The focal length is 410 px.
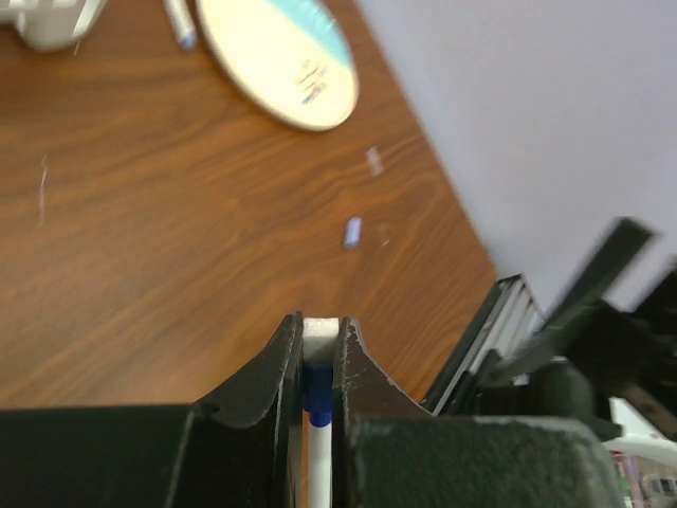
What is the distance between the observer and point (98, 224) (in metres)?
0.280

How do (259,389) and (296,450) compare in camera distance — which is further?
(296,450)

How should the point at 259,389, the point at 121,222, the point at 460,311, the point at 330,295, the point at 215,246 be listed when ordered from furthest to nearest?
the point at 460,311
the point at 330,295
the point at 215,246
the point at 121,222
the point at 259,389

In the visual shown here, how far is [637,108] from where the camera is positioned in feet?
1.757

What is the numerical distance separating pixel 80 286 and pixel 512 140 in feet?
1.997

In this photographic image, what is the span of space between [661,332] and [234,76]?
395 mm

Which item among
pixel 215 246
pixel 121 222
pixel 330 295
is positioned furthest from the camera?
pixel 330 295

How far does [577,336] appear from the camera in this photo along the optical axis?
259 millimetres

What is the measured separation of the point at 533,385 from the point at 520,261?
0.325 metres

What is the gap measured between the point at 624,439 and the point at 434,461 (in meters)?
0.489

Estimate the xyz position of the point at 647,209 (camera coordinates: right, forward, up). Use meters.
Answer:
(0.428, 0.576, 0.068)

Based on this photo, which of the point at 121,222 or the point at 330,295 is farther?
the point at 330,295

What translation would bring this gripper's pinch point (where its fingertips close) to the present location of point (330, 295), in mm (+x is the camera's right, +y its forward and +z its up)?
(-6, 262, -14)

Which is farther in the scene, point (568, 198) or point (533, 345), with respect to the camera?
point (568, 198)

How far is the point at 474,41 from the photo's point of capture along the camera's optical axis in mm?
613

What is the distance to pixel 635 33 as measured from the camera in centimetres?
50.6

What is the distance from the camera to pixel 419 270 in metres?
0.529

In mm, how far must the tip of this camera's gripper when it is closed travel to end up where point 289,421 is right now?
55

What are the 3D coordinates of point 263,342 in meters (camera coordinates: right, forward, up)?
(-0.068, 0.343, -0.071)

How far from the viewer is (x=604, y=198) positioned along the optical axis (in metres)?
0.601

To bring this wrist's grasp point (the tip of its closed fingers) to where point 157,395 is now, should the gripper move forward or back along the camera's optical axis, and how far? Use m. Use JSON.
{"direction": "forward", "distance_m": 0.127}

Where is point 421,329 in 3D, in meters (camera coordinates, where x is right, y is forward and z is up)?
(0.092, 0.498, -0.087)

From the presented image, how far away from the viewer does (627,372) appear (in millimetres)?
241

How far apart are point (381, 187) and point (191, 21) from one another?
0.271 metres

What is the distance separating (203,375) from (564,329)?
0.796ft

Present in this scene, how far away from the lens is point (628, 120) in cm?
54.6

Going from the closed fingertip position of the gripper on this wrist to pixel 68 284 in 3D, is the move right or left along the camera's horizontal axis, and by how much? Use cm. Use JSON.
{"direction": "left", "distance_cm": 16.7}
